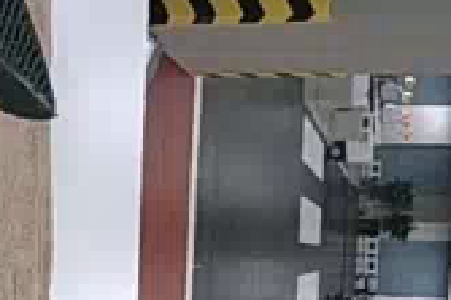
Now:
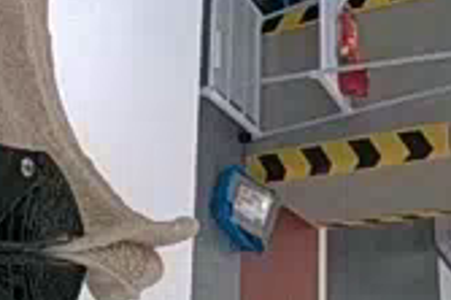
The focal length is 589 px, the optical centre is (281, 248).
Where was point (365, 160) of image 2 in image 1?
[249, 15]
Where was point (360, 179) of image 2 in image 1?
[242, 33]
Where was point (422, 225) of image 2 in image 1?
[292, 83]
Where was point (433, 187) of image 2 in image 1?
[311, 49]
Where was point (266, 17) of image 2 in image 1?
out of view
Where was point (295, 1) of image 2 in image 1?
out of view
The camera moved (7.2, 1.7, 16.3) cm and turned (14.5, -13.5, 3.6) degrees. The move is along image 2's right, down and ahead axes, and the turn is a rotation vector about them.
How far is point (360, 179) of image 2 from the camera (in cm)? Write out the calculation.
Same point in image 1: (242, 33)
Lens distortion: small
With the camera's turn undone = (242, 33) rotated by (-14.5, 13.5, -3.6) degrees = (372, 188)
Shift in x = 372 - 360 = 12 px
Pixels from centre = 372 - 281 = 91 px
Depth = (focal length * move right - pixels from centre * move ahead) / shift = (589 * 7.2 - 91 * 16.3) / 12 = (4240.8 - 1483.3) / 12 = 2757.5 / 12 = 229.8 cm
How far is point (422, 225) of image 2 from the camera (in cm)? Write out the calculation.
Same point in image 1: (292, 83)
Lens distortion: small
With the camera's turn undone = (292, 83) rotated by (-14.5, 13.5, -3.6) degrees = (426, 229)
Shift in x = 426 - 422 = 4 px, too small to triangulate
Depth by eye ≈ 590.0 cm
